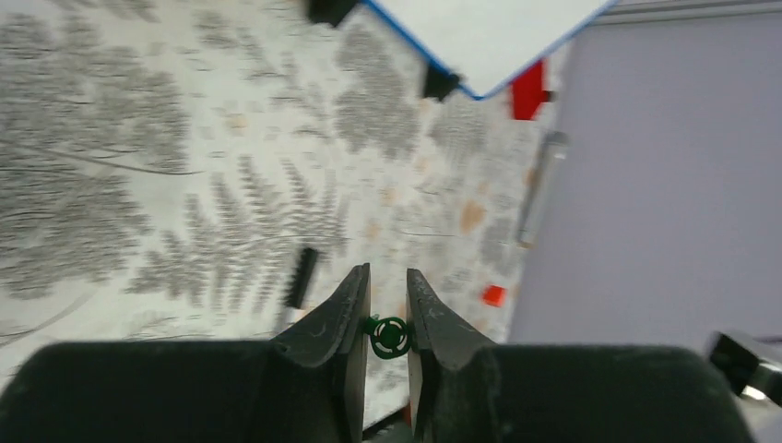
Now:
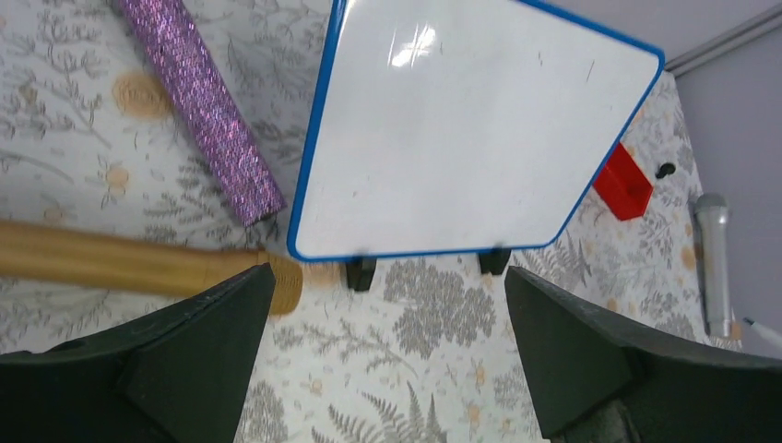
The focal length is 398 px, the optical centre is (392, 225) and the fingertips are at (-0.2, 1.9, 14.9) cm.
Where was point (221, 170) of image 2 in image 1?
out of view
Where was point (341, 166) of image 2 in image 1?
out of view
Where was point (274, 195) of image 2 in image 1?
out of view
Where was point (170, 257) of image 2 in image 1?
out of view
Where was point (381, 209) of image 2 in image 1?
out of view
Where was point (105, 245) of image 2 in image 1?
out of view
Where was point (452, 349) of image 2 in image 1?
[376, 157]
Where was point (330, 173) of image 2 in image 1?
out of view
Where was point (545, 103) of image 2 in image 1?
out of view
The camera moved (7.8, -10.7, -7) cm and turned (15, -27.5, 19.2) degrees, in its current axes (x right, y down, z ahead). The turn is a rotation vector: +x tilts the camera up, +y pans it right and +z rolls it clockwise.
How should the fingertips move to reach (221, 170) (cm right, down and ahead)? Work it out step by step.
In image 1: out of view, so can't triangulate
Estimated depth ≈ 27.9 cm
Right of the camera = (x - centre x) × depth / focal length = (221 - 392) × 27.9 / 398 = -12.0 cm
Down from the camera = (y - centre y) × depth / focal length = (170 - 225) × 27.9 / 398 = -3.9 cm
From the fingertips = (right, down, depth) - fingertips = (-12.0, -3.9, 27.9) - (-0.2, 1.9, 14.9) = (-11.8, -5.8, 13.0) cm
If I closed now, would that point be between the fingertips? no
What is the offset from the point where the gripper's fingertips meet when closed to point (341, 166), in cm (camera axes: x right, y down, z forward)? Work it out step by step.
In image 1: out of view, so can't triangulate
Estimated depth ≈ 26.3 cm
Right of the camera = (x - centre x) × depth / focal length = (341 - 392) × 26.3 / 398 = -3.4 cm
Down from the camera = (y - centre y) × depth / focal length = (166 - 225) × 26.3 / 398 = -3.9 cm
From the fingertips = (right, down, depth) - fingertips = (-3.4, -3.9, 26.3) - (-0.2, 1.9, 14.9) = (-3.2, -5.8, 11.4) cm
If I closed now, would that point be between the fingertips? no
